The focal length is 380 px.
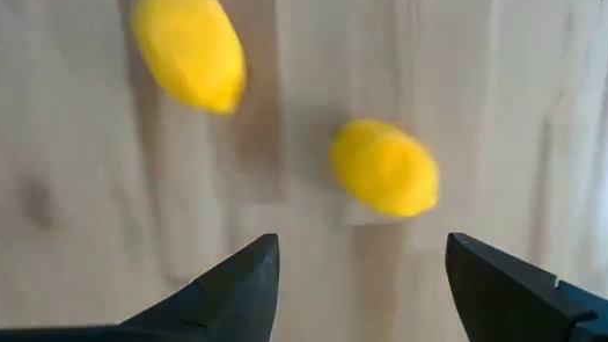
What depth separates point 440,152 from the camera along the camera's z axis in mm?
247

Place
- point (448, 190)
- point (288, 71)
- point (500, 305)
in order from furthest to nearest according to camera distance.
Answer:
point (448, 190)
point (288, 71)
point (500, 305)

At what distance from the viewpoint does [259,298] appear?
84 mm

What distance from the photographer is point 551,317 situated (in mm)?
59

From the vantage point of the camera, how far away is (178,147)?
23.8cm

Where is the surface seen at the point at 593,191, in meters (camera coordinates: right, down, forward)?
(0.214, 0.015, 0.259)

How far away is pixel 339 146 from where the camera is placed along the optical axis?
8.40 inches

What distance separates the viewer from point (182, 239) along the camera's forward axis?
0.821ft

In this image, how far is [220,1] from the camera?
22.2cm

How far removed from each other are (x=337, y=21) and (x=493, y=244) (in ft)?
0.623

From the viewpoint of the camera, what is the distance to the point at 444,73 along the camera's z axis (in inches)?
9.32

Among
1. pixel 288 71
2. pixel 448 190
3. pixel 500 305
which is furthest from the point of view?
pixel 448 190

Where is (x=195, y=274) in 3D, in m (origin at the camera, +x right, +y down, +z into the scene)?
(-0.072, 0.069, 0.256)

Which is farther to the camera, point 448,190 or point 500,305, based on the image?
point 448,190

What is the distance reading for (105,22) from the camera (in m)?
0.222

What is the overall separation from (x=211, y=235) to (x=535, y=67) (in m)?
0.241

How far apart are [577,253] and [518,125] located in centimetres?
11.6

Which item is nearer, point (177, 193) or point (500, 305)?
point (500, 305)

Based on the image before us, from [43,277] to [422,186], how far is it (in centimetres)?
24.4

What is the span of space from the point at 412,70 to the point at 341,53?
47 mm

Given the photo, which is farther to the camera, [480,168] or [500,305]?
[480,168]

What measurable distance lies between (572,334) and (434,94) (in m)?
0.204

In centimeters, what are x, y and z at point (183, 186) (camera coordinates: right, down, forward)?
(-7.5, 1.0, 24.3)
